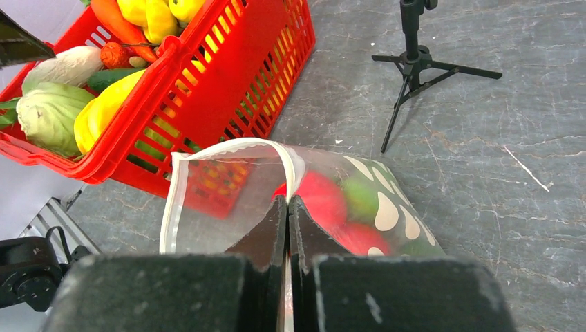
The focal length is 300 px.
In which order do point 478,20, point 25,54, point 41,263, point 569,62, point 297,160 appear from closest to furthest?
point 297,160 → point 25,54 → point 569,62 → point 41,263 → point 478,20

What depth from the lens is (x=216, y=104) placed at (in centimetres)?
37.3

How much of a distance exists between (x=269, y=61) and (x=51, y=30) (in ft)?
1.582

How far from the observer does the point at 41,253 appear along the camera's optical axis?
0.418 metres

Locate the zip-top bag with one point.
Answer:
(207,197)

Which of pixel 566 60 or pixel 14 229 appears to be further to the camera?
pixel 14 229

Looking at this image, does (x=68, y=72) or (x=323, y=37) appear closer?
(x=68, y=72)

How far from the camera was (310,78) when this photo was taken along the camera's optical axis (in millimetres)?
541

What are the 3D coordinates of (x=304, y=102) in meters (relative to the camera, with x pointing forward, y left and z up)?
(0.519, -0.022, 0.112)

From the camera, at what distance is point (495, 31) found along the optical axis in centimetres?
43.9

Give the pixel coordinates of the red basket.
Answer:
(229,76)

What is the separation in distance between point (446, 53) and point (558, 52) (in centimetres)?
13.2

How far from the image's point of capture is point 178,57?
30.0cm

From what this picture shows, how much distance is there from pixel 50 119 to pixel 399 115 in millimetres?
453

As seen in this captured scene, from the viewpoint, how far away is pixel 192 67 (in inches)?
12.68

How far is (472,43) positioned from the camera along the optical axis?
17.49 inches

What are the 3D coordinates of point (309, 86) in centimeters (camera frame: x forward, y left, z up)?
(53.4, -3.2, 14.5)

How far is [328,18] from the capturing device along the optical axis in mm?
604

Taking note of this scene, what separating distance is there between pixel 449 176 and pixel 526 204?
0.266ft

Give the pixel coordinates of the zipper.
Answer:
[229,147]
